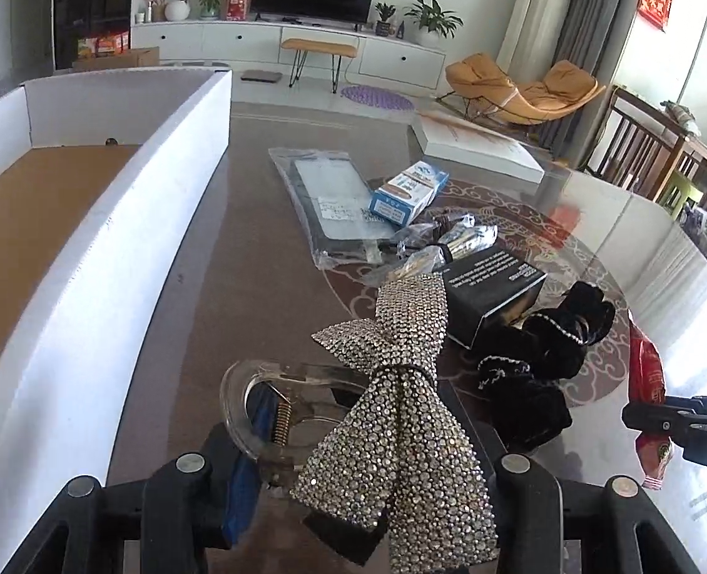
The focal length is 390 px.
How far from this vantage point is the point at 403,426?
79 mm

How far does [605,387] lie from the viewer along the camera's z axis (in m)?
0.273

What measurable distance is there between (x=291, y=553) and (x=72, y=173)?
42.3cm

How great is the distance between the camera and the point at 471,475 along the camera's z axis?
69 millimetres

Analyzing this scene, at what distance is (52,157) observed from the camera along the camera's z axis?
34.9 cm

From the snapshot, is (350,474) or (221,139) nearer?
(350,474)

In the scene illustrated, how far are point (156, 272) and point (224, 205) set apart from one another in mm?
127

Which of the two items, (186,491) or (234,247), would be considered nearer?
(186,491)

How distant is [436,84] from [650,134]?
1584mm

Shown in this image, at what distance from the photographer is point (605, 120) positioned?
1.931m

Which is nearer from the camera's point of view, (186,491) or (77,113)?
(186,491)

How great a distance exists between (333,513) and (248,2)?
304.1 cm

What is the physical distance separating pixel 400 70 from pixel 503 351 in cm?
277.0

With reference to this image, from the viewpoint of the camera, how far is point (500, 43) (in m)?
2.406

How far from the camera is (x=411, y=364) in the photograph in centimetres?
9.2

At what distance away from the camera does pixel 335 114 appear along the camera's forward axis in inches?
22.79

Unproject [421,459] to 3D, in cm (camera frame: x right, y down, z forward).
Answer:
(1.4, 3.6, 7.3)

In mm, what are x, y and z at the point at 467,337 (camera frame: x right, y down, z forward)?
(79, 35, 256)

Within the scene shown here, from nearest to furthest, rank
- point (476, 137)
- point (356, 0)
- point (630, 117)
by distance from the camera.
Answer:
point (476, 137), point (630, 117), point (356, 0)

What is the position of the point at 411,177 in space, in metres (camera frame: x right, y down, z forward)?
(0.061, -0.114, 0.389)

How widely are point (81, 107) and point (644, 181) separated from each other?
2.493 metres

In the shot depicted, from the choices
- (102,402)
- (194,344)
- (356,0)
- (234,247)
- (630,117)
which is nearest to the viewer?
(102,402)

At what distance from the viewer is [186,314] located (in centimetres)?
24.2
